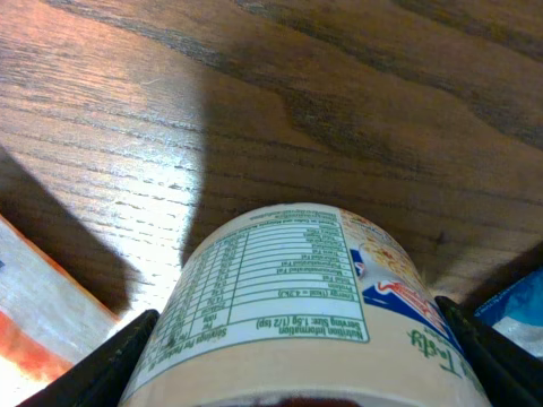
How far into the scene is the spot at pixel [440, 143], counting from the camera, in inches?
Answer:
4 inches or so.
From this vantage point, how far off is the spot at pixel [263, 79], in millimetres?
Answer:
88 millimetres from the camera.
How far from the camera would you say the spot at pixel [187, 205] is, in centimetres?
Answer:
Close to 10 centimetres.
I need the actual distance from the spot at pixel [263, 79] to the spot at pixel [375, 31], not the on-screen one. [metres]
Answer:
Straight line: 0.03 metres.
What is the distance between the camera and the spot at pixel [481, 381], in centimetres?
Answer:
6 centimetres.
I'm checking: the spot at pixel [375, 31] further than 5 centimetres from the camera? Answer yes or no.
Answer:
yes
